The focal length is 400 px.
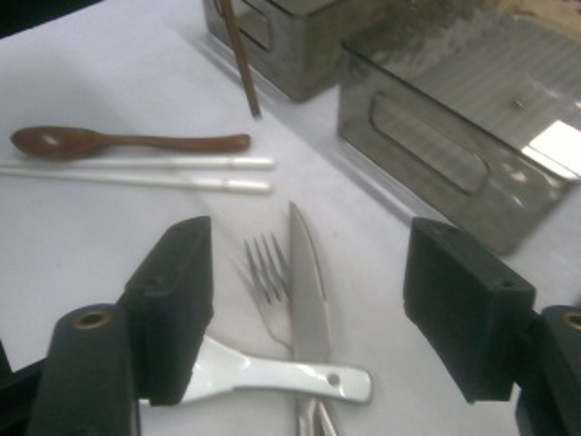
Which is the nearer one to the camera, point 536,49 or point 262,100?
point 262,100

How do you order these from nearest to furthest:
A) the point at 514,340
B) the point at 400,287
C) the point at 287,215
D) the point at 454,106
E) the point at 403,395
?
the point at 514,340
the point at 403,395
the point at 400,287
the point at 287,215
the point at 454,106

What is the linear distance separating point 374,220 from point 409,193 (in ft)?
0.109

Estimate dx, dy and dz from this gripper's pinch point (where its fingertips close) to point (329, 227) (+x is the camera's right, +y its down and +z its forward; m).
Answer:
(0.021, 0.000, 0.149)

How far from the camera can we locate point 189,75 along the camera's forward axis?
0.355 metres

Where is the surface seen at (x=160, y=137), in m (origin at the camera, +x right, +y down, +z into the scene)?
(-0.100, -0.063, 0.301)

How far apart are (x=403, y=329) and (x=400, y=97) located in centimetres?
13.2

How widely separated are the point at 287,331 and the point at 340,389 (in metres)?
0.044

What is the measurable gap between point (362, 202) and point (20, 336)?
9.00 inches

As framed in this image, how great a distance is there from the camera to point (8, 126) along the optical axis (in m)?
0.327

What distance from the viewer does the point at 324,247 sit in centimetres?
25.3

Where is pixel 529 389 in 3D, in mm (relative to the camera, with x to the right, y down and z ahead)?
(41, 29, 69)

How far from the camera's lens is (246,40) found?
338 mm

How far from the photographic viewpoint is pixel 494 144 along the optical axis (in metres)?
0.198

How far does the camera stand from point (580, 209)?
0.264 meters

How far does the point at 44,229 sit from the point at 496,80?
37.1 centimetres

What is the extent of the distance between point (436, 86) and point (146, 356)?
330mm

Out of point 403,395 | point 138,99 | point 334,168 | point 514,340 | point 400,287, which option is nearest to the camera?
point 514,340

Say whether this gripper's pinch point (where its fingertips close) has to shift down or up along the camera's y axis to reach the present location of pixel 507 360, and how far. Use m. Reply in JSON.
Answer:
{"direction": "down", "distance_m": 0.019}

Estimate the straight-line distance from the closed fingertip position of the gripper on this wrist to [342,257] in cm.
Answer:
14.1

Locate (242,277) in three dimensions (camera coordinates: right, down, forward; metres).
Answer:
(-0.030, 0.036, 0.244)

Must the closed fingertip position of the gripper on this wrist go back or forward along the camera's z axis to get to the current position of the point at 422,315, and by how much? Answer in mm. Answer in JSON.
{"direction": "back", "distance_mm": 20}

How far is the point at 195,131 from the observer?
12.41 inches

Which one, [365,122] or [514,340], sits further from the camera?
[365,122]

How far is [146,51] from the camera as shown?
0.378 meters

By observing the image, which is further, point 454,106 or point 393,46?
point 454,106

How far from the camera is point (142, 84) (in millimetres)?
351
